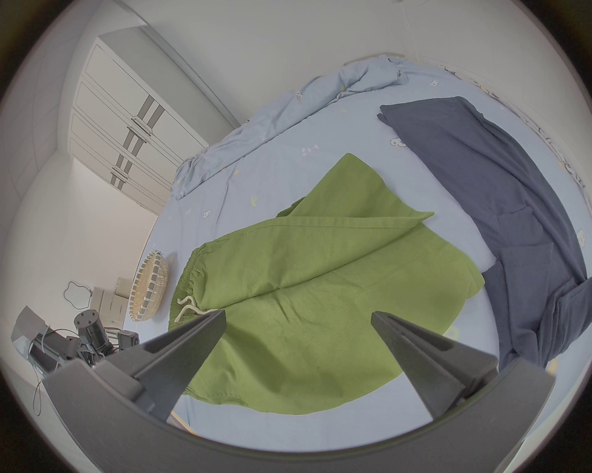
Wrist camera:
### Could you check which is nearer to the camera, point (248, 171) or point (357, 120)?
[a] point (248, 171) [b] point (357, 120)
b

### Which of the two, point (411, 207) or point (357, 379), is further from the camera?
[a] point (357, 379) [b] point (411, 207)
b

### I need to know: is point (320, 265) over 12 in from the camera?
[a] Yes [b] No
b

